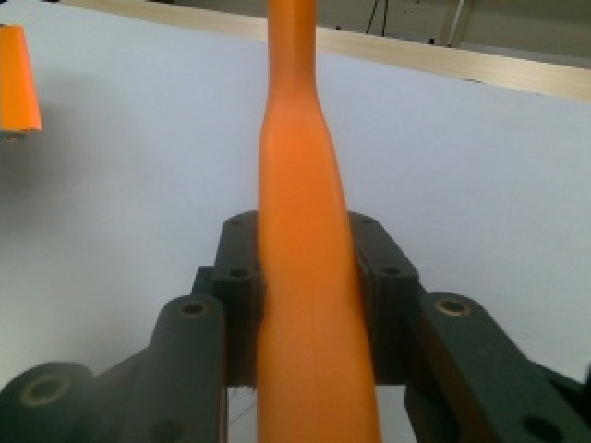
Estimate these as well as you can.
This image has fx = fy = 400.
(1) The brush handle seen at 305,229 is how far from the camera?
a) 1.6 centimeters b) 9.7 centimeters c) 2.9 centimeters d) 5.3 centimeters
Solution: b)
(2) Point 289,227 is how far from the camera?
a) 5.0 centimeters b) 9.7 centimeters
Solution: b)
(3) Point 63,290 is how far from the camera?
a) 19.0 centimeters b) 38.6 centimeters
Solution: a)
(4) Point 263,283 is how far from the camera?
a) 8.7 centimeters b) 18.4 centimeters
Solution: a)
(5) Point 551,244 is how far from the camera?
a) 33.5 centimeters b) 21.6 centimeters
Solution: b)
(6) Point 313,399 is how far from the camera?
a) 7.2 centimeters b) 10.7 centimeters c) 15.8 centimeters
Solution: a)
